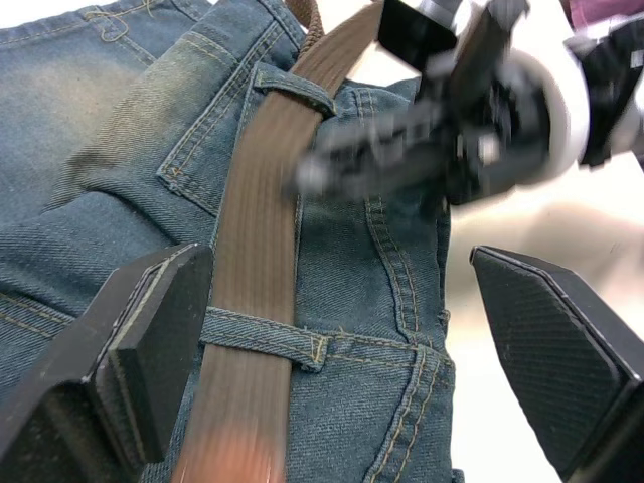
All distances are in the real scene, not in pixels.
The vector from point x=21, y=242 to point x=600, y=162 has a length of 26 centimetres.
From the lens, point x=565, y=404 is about 7 centimetres away.
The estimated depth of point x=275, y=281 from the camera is 18 centimetres.
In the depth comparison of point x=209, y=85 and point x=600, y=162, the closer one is point x=600, y=162.
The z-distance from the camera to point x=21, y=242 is 17 centimetres.
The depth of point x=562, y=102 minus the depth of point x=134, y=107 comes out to -8 centimetres.
